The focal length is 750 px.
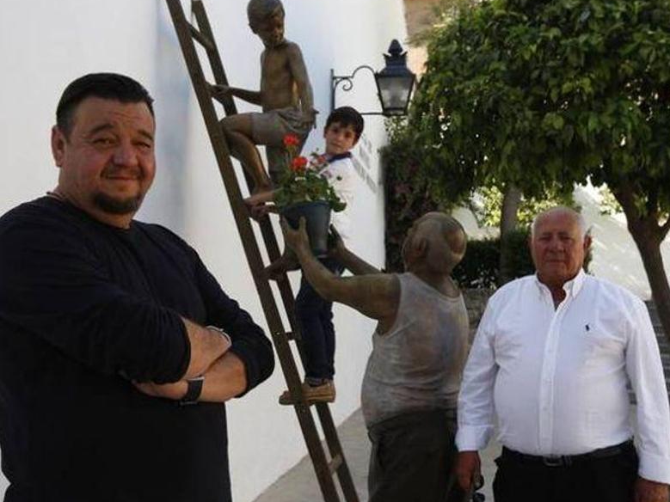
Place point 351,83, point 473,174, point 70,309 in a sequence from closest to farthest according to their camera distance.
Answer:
1. point 70,309
2. point 473,174
3. point 351,83

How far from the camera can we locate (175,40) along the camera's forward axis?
3.76 m

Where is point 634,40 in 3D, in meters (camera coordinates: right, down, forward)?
(1.65, -1.16, 4.13)

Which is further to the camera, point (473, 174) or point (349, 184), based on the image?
point (473, 174)

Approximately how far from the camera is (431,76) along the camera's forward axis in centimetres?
488

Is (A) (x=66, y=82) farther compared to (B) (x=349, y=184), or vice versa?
(B) (x=349, y=184)

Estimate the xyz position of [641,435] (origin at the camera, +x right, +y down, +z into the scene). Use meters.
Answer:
(1.03, 0.62, 2.51)

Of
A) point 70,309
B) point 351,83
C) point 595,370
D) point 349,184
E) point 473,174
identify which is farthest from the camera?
point 351,83

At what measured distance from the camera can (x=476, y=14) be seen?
479 cm

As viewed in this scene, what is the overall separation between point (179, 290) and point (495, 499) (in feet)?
5.44

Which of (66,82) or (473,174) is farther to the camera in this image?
(473,174)

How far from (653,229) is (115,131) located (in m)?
4.47

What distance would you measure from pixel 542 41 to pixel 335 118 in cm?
139

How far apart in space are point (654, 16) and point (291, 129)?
2226 millimetres

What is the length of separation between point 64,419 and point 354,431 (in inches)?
232

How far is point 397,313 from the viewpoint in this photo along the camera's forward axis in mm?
2705

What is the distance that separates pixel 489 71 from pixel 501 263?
8.35 metres

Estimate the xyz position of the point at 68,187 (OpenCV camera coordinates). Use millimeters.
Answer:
(-540, -128, 1515)

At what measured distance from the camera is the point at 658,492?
2.44 meters

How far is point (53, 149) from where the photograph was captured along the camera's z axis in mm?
1558

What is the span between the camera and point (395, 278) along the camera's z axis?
108 inches

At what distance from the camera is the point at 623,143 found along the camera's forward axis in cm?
430

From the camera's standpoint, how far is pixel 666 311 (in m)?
5.19
